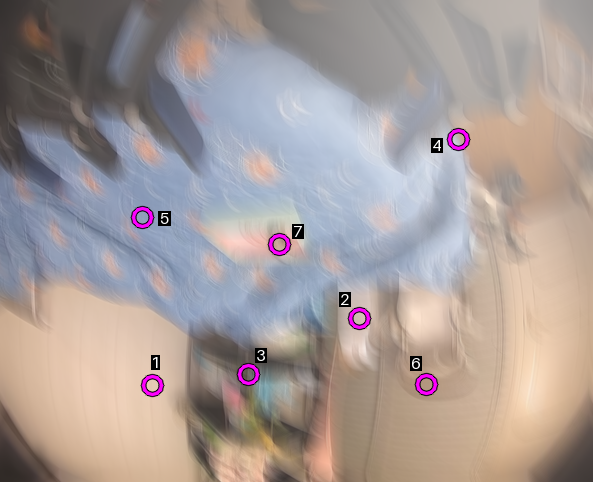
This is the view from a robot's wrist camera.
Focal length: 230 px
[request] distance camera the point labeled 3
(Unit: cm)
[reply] Maybe 81.3 cm.
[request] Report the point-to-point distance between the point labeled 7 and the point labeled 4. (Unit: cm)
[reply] I get 44.4 cm.
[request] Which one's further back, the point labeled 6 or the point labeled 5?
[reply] Probably the point labeled 6.
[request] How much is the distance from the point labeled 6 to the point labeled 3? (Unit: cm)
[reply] About 110.1 cm apart.
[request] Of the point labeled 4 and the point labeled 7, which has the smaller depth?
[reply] Looks like the point labeled 4.
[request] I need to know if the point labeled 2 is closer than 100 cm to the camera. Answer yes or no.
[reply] yes
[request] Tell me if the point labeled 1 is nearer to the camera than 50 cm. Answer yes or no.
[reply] no
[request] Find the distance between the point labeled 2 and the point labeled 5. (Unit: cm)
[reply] Roughly 74.7 cm.
